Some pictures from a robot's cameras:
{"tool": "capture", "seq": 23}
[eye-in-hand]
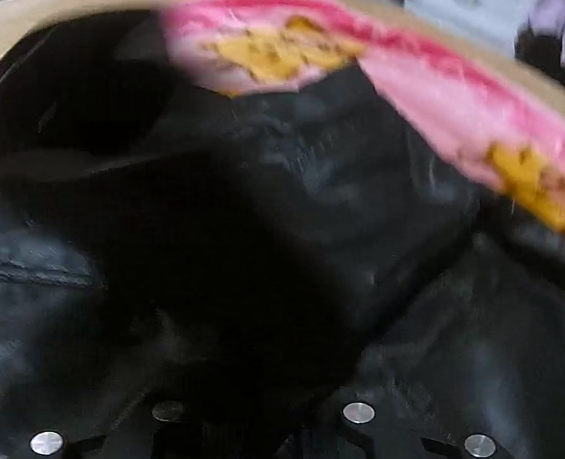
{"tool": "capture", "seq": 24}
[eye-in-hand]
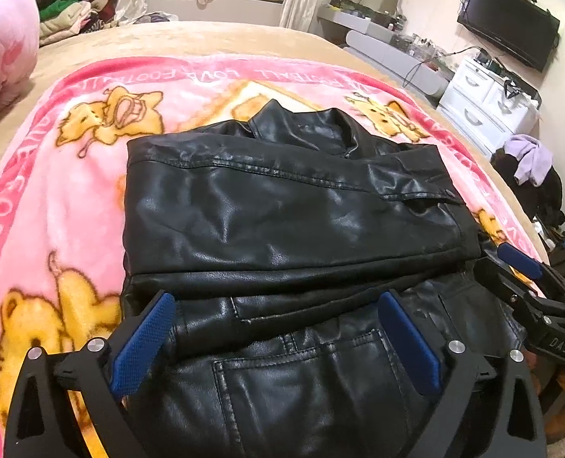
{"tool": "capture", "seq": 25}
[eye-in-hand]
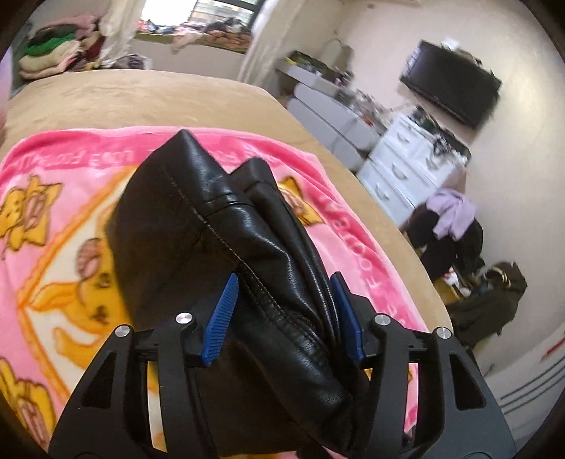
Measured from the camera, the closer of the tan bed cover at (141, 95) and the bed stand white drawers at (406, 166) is the tan bed cover.
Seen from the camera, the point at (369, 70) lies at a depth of 64.1 inches.
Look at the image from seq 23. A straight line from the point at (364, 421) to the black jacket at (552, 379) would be 6.3 inches long.
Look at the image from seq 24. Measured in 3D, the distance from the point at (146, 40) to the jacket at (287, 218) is 40.3 inches.
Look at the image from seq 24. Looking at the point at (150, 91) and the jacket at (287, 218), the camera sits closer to the jacket at (287, 218).
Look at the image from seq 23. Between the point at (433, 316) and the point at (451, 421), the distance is 2.4 inches.
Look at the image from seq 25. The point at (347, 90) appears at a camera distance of 71.3 inches.
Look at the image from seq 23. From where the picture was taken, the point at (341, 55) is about 18.5 inches away.
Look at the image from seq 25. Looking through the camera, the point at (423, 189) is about 43.5 inches away.
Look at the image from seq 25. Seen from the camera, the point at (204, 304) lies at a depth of 3.3 inches.
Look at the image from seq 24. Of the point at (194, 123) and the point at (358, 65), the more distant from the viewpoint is the point at (358, 65).
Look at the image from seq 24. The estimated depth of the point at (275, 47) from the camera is 30.5 inches.
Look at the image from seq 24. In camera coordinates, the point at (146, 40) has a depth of 26.4 inches.
